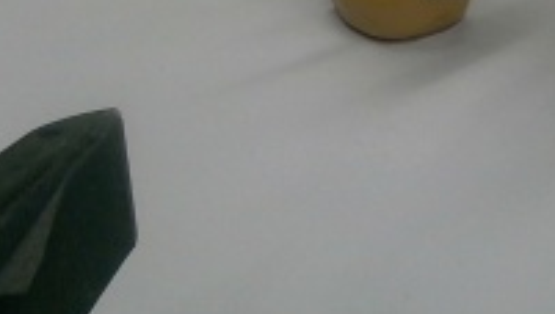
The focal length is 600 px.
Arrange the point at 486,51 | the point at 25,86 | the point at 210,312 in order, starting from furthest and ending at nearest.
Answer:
the point at 486,51 > the point at 25,86 > the point at 210,312

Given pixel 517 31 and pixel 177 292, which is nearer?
pixel 177 292

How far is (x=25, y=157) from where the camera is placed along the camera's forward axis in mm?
78

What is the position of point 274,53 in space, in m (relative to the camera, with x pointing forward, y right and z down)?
(0.316, -0.001, -0.055)

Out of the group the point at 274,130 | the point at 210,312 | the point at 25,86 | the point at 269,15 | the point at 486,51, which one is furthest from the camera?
the point at 269,15

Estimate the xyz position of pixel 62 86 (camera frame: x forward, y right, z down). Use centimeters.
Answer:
(29.4, -10.0, -3.4)

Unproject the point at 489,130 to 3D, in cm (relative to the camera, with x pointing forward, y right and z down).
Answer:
(26.8, 9.9, -1.2)

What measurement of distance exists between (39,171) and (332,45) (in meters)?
0.262

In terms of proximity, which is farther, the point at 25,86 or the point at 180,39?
the point at 180,39

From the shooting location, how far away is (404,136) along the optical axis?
0.265 meters

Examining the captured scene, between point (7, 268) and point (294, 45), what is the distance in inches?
10.53

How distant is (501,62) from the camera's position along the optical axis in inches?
12.20

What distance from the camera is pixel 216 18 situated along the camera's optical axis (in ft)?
1.130

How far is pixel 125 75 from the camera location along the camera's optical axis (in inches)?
11.85

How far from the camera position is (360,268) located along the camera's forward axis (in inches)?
8.35

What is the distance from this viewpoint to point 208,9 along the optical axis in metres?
0.352

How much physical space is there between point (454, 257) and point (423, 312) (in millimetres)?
27

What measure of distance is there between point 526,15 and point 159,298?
276 millimetres

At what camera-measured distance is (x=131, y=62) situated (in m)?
0.309

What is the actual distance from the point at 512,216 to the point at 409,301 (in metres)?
0.060

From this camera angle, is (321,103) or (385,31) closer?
(321,103)

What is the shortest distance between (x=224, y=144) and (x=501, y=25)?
0.615 ft

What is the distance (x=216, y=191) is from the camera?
24.2 centimetres
